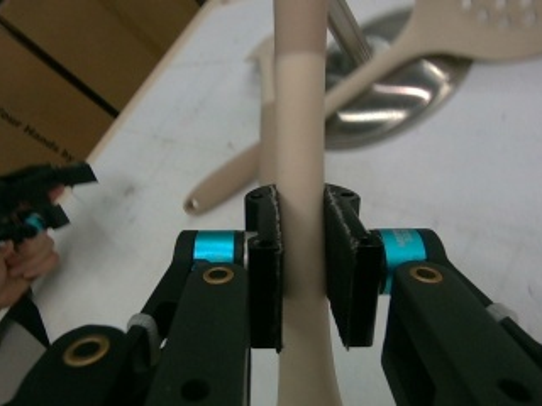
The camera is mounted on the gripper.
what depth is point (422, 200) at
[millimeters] 207 mm
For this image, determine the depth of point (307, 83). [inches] 3.4 in
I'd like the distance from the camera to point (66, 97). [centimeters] 173.3 cm
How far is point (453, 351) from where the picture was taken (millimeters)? 50 mm
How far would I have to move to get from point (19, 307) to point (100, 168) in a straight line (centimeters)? 20.9 cm
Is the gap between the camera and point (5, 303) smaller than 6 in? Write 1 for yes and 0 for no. 0
